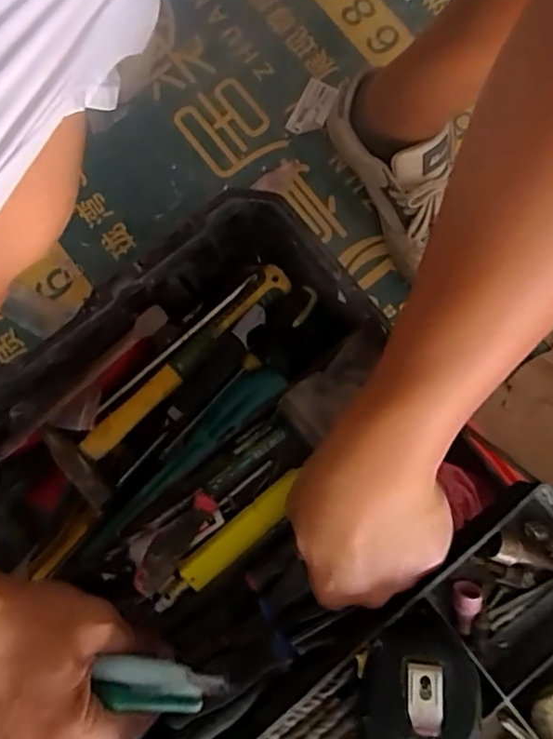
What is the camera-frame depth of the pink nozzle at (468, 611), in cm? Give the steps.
Opposite edges: (467, 580), (467, 636)
Real size across the view: about 3.5 cm
Apparent size = 636 - 580 = 56 px
Focal length: about 560 px
Depth = focal length * real size / apparent size = 560 * 3.5 / 56 = 35.0 cm
